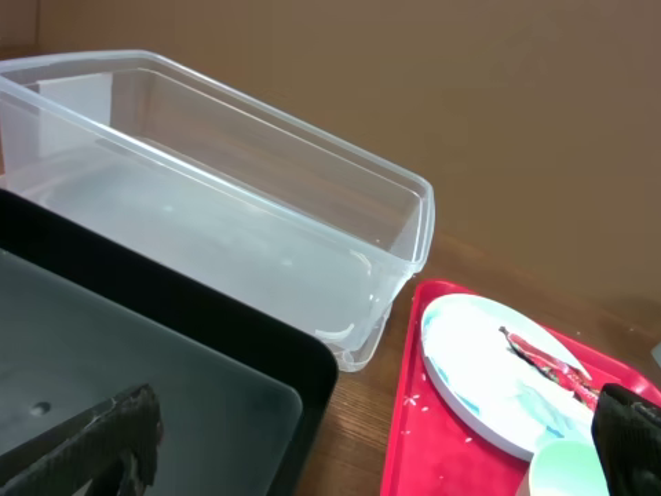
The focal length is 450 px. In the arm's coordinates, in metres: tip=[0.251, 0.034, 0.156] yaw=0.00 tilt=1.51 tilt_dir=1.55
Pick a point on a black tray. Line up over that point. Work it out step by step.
Black tray: at (69, 314)
Spot straight below the gripper: below the picture
Offset right in the picture ≈ -0.139 m
Offset up in the picture ≈ 0.153 m
Picture right, in the arm's axes = (cos(yaw), sin(yaw)) = (cos(0.00), sin(0.00)) = (1.000, 0.000)
Picture up, in the arm's axes = (-sin(yaw), cos(yaw)) = (0.000, 1.000)
Move = offset right * picture right + offset up * picture up = -0.139 * (1.000, 0.000) + 0.153 * (0.000, 1.000) = (-0.139, 0.153) m
New position = tip + move = (0.251, 0.034) + (-0.139, 0.153) = (0.112, 0.187) m
Length of the move = sqrt((-0.139)^2 + 0.153^2) = 0.207 m
Lined up already (within 0.02 m)? 0.207 >= 0.02, so no
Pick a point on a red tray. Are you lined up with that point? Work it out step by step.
Red tray: at (442, 462)
Spot straight below the gripper: below the picture
Offset right in the picture ≈ 0.119 m
Offset up in the picture ≈ 0.124 m
Picture right, in the arm's axes = (cos(yaw), sin(yaw)) = (cos(0.00), sin(0.00)) = (1.000, 0.000)
Picture up, in the arm's axes = (-sin(yaw), cos(yaw)) = (0.000, 1.000)
Move = offset right * picture right + offset up * picture up = 0.119 * (1.000, 0.000) + 0.124 * (0.000, 1.000) = (0.119, 0.124) m
New position = tip + move = (0.251, 0.034) + (0.119, 0.124) = (0.370, 0.158) m
Length of the move = sqrt(0.119^2 + 0.124^2) = 0.172 m
Lined up (within 0.02 m)? 0.172 >= 0.02, so no
